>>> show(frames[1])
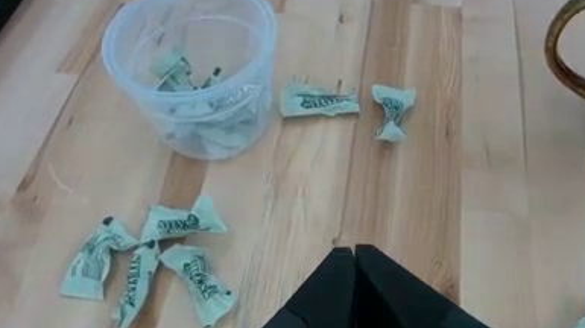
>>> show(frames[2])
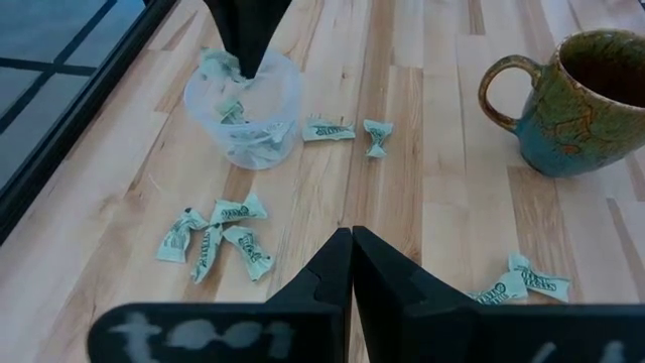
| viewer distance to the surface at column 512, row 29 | 46.2 cm. |
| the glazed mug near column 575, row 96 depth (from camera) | 25.1 cm. |
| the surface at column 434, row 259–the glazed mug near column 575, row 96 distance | 17.2 cm. |
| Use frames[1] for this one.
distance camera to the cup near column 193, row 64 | 37.2 cm. |
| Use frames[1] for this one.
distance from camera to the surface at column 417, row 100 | 36.9 cm. |
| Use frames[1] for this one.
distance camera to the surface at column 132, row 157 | 35.8 cm. |
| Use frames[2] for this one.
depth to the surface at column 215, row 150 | 36.4 cm. |
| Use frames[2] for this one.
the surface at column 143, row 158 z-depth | 36.1 cm. |
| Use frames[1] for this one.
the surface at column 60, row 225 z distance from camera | 33.0 cm. |
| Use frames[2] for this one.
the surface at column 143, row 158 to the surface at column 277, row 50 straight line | 22.9 cm. |
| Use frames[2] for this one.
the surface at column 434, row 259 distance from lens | 29.2 cm. |
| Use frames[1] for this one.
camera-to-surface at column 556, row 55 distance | 31.5 cm. |
